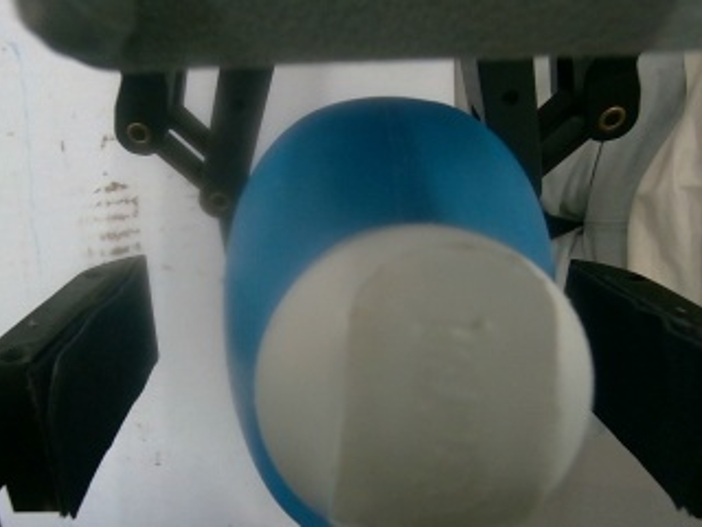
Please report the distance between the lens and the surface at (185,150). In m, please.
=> 0.089
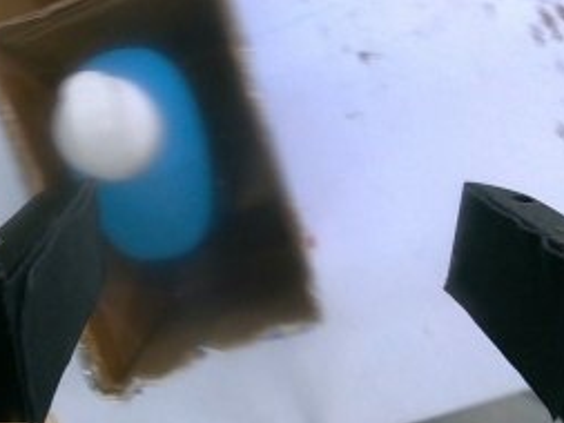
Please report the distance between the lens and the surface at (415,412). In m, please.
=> 0.356
